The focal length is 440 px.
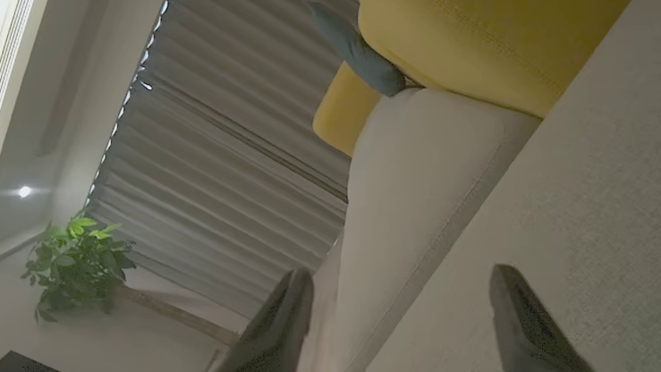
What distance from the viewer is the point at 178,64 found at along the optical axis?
3.903 metres

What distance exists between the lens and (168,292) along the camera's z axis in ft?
13.579

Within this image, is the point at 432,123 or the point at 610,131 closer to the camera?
the point at 610,131

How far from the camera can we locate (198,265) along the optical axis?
4290mm

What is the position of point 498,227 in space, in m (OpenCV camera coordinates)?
(0.145, 0.035, 0.366)

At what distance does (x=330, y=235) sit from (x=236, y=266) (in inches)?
37.25

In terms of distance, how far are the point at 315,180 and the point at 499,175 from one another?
3386 millimetres

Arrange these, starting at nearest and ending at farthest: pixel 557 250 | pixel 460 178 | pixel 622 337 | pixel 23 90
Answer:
1. pixel 622 337
2. pixel 557 250
3. pixel 460 178
4. pixel 23 90

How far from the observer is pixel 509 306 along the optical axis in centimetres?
8.4

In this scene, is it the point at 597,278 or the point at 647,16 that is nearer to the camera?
the point at 597,278

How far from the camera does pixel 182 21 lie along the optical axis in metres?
3.818

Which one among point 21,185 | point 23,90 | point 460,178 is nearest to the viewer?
point 460,178

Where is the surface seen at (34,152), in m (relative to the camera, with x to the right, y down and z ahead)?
(-2.197, -0.233, 3.655)

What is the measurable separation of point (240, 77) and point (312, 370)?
2501mm

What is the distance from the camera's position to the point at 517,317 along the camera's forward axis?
80 mm

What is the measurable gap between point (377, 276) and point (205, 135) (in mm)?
3475

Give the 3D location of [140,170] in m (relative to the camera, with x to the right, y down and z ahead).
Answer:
(-1.620, -0.117, 4.122)

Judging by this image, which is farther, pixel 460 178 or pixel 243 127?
pixel 243 127

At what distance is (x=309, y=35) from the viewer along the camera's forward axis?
3.707 m

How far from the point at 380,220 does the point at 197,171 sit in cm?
342.3

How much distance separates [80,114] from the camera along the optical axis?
396.0 centimetres

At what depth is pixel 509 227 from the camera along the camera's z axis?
0.349m

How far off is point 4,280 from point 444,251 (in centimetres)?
376.4
